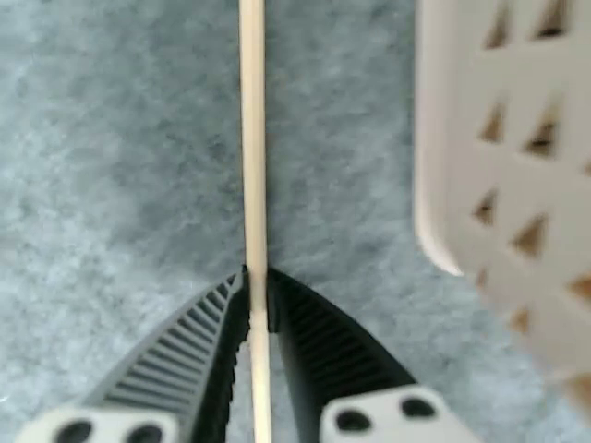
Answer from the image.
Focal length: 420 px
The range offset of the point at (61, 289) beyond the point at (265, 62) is 2.1 cm.
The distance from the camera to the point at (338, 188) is 11.1 cm.
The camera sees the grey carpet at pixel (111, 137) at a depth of 11.0 cm.
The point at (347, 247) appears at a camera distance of 11.6 cm.
